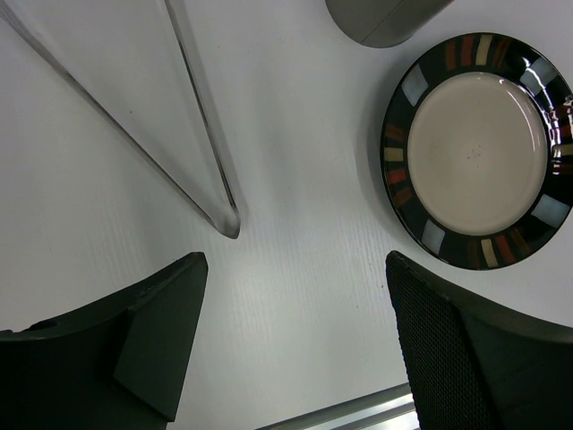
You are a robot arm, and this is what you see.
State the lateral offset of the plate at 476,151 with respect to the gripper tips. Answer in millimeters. Right 181 mm.
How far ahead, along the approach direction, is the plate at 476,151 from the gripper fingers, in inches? About 7.5 in.
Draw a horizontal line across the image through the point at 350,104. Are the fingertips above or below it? Below.
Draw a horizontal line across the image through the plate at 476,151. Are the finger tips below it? Yes.
